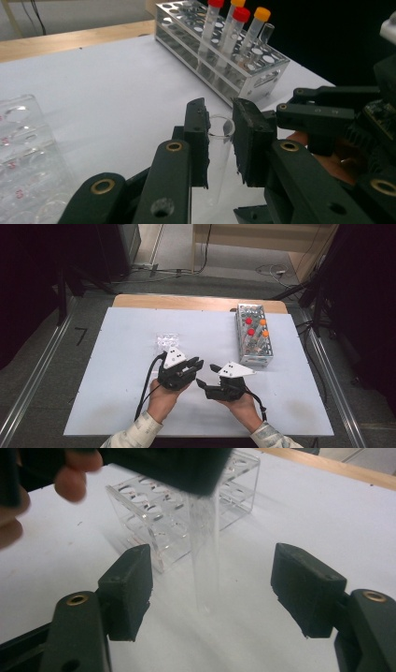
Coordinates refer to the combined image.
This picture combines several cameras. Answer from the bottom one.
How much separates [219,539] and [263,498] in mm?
112

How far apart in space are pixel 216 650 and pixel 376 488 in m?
0.341

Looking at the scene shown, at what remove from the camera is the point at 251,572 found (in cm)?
21.5

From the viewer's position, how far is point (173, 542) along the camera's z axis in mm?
206

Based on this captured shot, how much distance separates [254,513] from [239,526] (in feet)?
0.112

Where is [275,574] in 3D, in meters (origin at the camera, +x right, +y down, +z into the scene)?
(0.037, 0.007, 0.098)

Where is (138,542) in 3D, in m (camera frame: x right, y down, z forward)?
(-0.068, -0.020, 0.233)

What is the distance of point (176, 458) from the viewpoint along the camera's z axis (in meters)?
0.060

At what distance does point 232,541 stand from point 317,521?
4.69 inches

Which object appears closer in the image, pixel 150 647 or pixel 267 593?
pixel 150 647

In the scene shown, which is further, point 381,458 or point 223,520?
point 381,458

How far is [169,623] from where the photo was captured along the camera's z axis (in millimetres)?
183

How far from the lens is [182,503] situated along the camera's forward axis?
0.189m

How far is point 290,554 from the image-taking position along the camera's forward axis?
8.8 cm

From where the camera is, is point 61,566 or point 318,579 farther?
point 61,566

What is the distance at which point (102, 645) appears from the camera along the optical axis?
0.052 metres

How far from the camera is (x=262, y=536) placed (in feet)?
0.821
